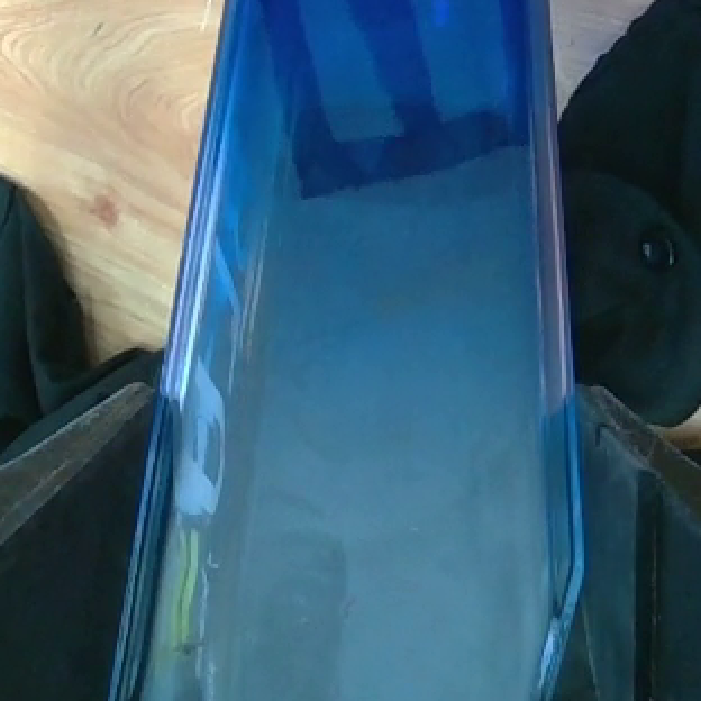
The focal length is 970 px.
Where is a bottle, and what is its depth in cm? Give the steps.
Position in the image: (383, 266)
Endpoints: (183, 259), (566, 313)
Size in pixels = sqrt((566 - 183)^2 + (313 - 259)^2) = 387 px
True size: about 5.8 cm
Distance = focal length * true size / size in pixels = 970 * 5.8 / 387 = 14.5 cm
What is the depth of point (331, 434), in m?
0.132
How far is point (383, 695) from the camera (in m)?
0.120
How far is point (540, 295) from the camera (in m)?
0.143
